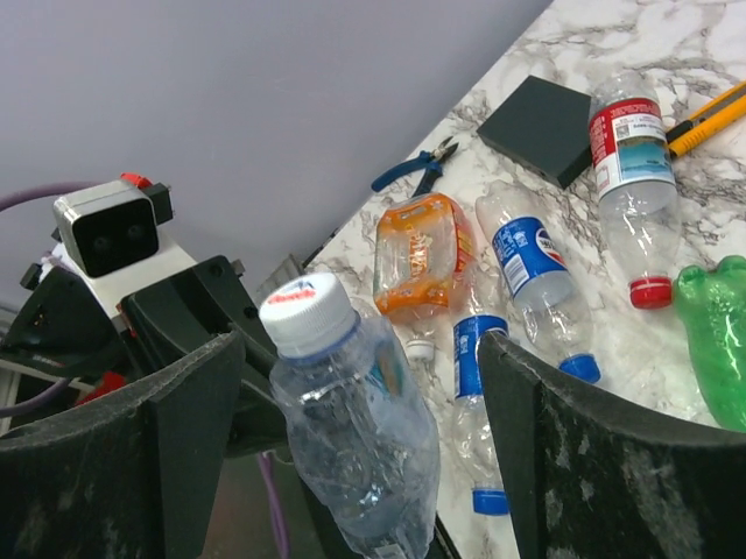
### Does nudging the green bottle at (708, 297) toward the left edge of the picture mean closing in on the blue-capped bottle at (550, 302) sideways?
Yes.

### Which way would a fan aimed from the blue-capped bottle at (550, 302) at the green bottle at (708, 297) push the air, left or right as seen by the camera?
Right.

